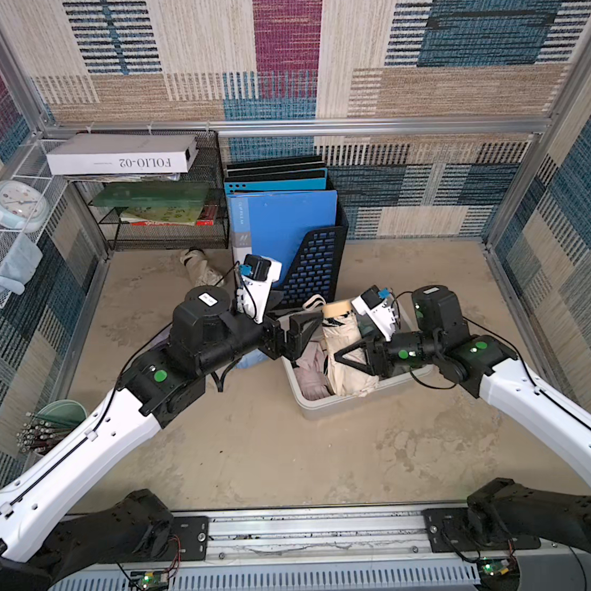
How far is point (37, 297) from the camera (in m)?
0.946
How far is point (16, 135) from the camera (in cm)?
88.8
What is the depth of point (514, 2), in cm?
78.1
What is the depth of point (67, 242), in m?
1.077
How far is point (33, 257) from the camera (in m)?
0.737
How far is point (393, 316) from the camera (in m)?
0.694
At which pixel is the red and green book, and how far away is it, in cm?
(205, 216), 103.9 cm
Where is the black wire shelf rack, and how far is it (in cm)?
(188, 210), 104.0 cm
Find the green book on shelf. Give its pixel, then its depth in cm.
(122, 195), 99.4 cm
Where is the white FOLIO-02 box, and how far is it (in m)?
(165, 154), 0.805 m
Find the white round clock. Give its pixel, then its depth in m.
(20, 207), 0.766 m
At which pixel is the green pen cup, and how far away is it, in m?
(56, 412), 0.776 m
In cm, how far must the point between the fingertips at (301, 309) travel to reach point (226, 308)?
19.8
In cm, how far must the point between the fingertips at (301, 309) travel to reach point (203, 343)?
20.6
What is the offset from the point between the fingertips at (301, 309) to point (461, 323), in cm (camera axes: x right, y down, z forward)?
24.3, 1.8, -4.4
